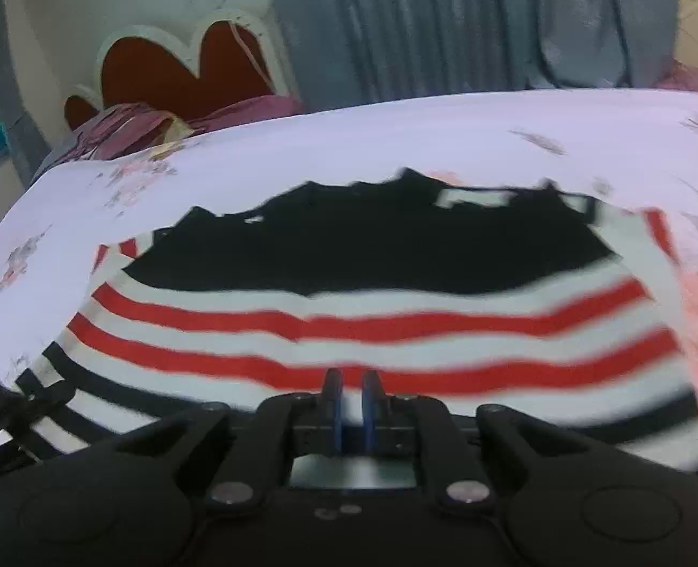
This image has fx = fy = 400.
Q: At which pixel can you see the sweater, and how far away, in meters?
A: (361, 306), 0.243 m
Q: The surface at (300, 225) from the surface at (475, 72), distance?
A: 1.323 m
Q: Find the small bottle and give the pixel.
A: not in frame
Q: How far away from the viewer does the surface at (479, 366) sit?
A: 0.191 m
